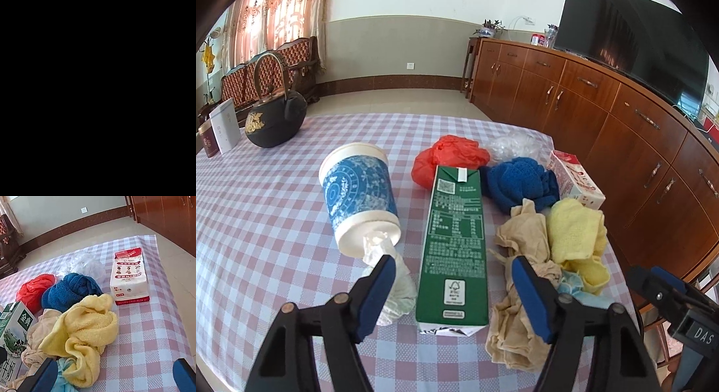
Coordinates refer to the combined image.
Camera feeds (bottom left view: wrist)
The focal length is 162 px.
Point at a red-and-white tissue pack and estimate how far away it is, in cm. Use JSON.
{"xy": [130, 276], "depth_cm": 22.1}
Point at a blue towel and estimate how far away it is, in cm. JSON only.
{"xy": [71, 289], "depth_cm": 23.3}
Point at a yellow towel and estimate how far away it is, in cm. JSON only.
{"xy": [86, 334], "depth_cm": 15.8}
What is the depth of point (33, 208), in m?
1.851
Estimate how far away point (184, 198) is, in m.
0.814
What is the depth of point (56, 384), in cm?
13.6
